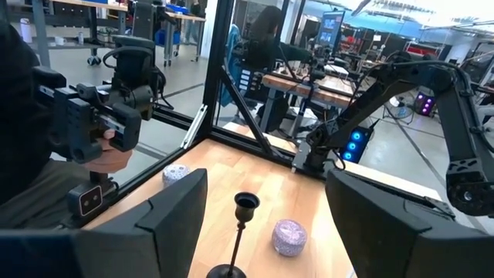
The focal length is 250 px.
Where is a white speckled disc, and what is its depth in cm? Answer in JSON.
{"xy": [289, 232], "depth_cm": 45.9}
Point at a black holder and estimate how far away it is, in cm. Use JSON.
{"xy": [248, 201], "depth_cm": 31.8}
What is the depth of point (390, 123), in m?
4.610
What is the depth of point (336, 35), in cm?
265.5
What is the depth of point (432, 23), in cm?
469.3
